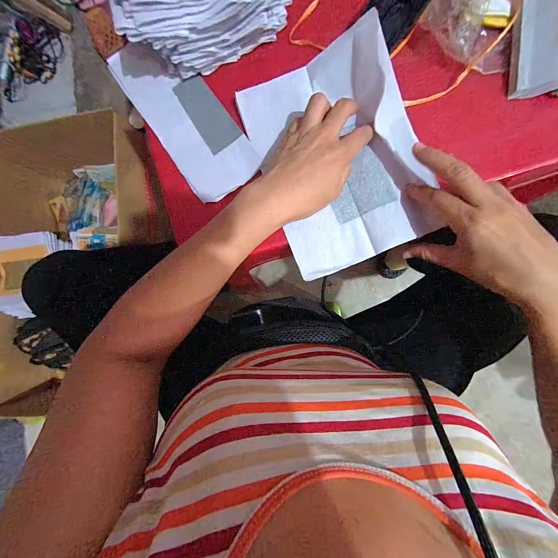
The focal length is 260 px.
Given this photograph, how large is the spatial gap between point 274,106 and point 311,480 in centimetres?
35.9

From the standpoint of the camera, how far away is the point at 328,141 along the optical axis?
255 millimetres

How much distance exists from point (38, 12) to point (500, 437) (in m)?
1.966

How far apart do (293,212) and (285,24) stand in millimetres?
253

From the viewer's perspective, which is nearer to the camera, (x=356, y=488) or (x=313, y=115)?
(x=356, y=488)

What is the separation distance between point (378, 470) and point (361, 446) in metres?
0.015

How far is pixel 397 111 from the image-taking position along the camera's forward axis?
29.0 cm

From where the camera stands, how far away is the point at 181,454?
0.161m

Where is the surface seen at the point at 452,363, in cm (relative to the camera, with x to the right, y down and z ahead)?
(24.1, 11.8, 35.9)

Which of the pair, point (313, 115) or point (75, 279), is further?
point (75, 279)

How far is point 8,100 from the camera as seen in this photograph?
3.031 feet

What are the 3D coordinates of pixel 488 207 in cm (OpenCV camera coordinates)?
(18.1, -6.2, 22.3)

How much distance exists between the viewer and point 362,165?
298mm

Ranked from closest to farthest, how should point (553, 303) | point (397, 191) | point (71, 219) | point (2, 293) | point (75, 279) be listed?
point (553, 303), point (397, 191), point (75, 279), point (2, 293), point (71, 219)

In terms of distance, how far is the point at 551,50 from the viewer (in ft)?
0.836

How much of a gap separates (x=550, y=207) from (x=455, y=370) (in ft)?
2.351

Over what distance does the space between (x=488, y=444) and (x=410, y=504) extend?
0.080 metres

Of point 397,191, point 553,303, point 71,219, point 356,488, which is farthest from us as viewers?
point 71,219

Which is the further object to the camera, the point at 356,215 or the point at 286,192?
the point at 356,215

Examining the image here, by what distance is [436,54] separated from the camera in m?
0.302

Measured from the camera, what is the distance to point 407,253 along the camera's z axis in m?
0.297

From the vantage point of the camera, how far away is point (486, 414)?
0.733 metres

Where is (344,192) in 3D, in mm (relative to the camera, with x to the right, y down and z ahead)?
(75, -99, 297)
